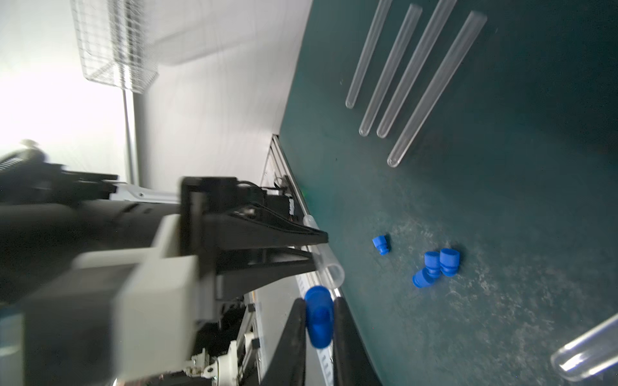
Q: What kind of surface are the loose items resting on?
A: They are resting on a dark green, flat surface.
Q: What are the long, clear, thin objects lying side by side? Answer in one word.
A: Tubes
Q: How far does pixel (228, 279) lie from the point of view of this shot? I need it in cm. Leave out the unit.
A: 14.6
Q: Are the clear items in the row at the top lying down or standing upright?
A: Lying down
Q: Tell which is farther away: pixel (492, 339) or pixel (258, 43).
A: pixel (258, 43)
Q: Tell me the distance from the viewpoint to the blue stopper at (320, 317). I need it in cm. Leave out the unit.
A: 8.4
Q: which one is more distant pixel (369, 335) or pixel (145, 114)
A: pixel (145, 114)
